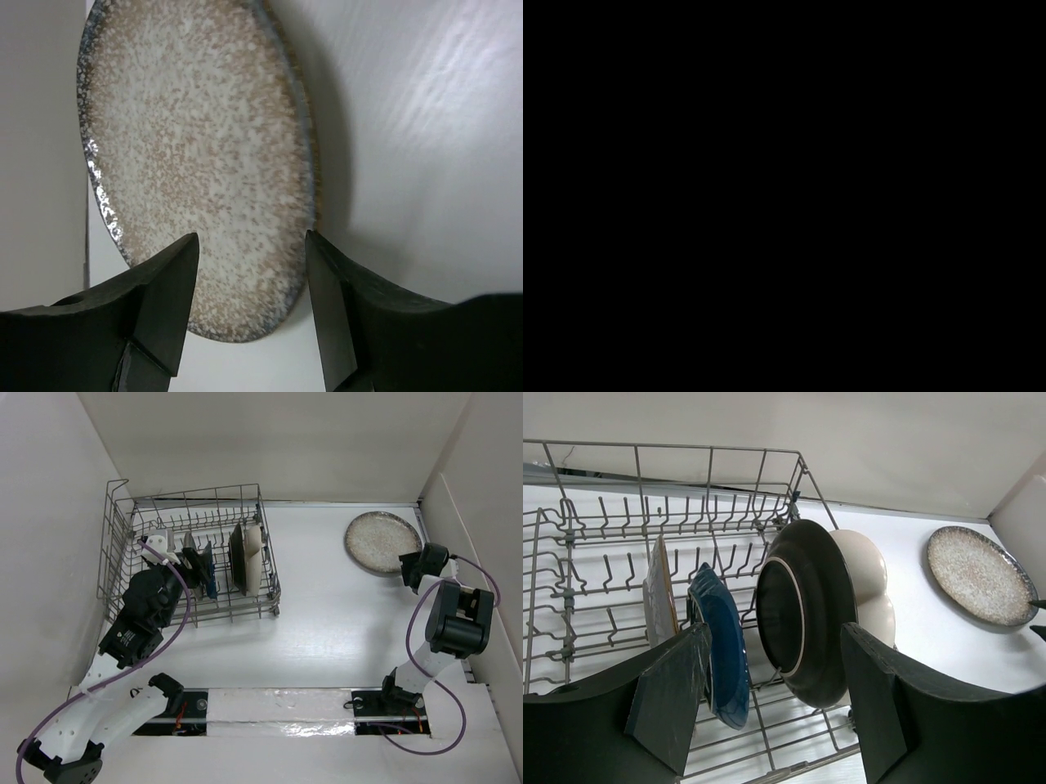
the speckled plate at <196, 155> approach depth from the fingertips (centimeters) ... 9.2
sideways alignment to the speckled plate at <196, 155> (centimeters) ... left by 4.2
